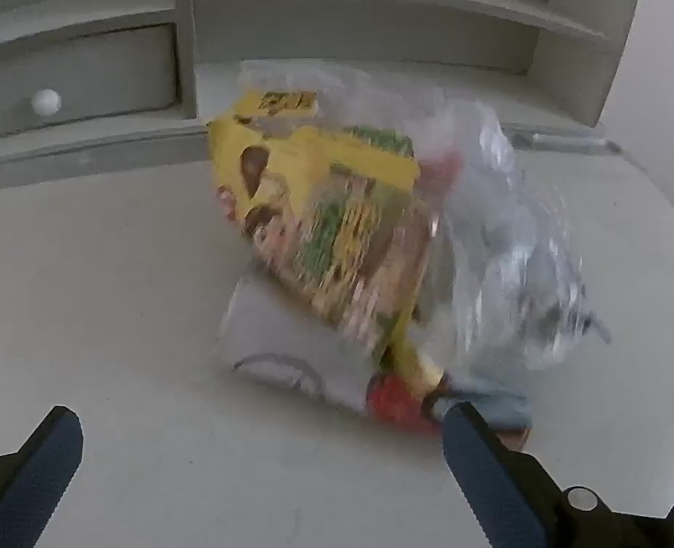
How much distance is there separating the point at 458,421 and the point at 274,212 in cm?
11.3

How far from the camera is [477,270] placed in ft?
0.534

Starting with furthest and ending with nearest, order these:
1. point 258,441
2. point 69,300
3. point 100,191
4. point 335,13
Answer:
point 335,13 > point 100,191 > point 69,300 > point 258,441

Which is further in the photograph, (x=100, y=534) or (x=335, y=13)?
(x=335, y=13)

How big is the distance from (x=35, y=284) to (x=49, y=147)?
147 mm

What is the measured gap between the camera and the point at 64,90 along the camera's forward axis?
29.7 centimetres

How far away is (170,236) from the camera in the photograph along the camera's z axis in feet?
0.775

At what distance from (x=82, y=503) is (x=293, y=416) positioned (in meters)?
0.093

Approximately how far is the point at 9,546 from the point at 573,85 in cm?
65.2

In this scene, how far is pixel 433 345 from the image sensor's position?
164 mm

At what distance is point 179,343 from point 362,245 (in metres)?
0.094

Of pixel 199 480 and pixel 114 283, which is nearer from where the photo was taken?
pixel 199 480

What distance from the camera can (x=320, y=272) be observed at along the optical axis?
0.564 feet

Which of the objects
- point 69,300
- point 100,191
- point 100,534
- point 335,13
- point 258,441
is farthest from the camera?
point 335,13

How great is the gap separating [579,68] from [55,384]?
629mm

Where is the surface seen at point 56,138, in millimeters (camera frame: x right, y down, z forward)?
(-215, -109, 288)

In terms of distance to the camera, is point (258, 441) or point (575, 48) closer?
point (258, 441)

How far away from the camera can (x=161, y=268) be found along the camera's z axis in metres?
0.219

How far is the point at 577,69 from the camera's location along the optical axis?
1.569ft

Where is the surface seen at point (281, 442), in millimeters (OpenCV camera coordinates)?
(-21, 67, 169)

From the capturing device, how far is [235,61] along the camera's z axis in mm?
429

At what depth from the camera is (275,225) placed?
0.586 ft

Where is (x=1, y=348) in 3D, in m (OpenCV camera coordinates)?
(-0.159, 0.036, 0.168)
